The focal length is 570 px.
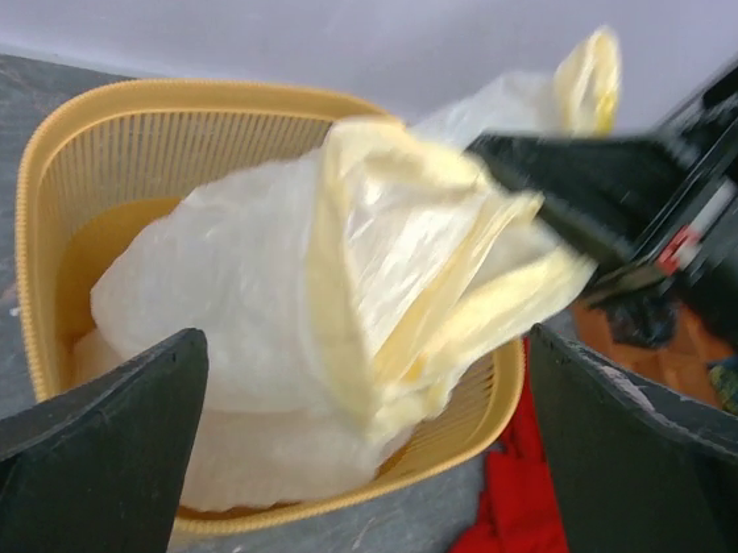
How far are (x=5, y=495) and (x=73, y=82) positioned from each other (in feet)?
2.309

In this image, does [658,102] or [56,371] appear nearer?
[56,371]

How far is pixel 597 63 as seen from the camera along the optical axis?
0.241 metres

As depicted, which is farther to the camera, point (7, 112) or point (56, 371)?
point (7, 112)

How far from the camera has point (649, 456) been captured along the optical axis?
3.27 inches

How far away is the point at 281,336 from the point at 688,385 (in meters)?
0.733

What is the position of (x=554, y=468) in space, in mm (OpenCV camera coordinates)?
(41, 42, 126)

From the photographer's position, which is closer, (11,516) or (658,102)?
(11,516)

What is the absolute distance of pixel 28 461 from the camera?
72 mm

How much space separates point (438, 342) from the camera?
21.2cm

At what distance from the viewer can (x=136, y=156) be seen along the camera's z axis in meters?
0.348

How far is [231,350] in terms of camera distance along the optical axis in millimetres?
220

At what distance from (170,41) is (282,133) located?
410mm

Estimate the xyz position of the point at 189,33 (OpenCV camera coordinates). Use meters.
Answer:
(-0.218, -0.295, 0.685)

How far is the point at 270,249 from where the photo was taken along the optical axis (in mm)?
211

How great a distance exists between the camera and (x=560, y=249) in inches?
9.25

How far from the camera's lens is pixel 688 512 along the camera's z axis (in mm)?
73

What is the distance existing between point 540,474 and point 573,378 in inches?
22.01

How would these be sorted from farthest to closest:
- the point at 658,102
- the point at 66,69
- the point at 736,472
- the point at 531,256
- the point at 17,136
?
the point at 658,102, the point at 66,69, the point at 17,136, the point at 531,256, the point at 736,472

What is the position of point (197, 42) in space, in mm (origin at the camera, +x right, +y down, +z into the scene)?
(-213, -289, 699)

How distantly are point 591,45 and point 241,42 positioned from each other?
568 mm

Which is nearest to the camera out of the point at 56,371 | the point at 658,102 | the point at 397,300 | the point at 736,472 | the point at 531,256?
the point at 736,472

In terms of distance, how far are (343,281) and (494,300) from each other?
6.5cm
